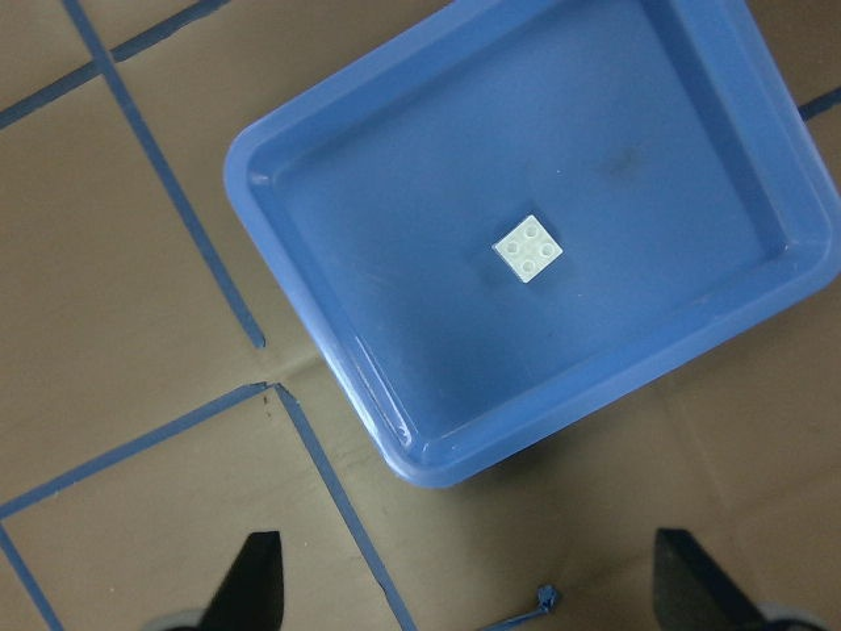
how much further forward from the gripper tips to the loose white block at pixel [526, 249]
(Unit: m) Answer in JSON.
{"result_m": 0.245}
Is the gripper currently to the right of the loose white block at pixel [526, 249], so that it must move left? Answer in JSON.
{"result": false}
